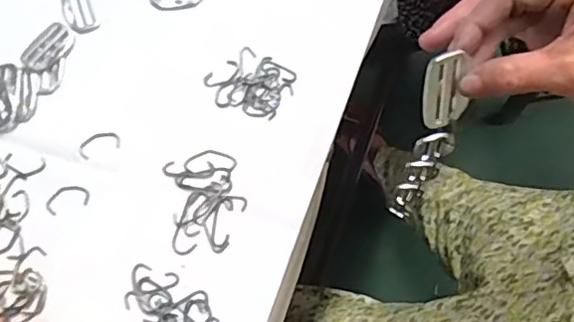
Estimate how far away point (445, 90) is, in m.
0.310
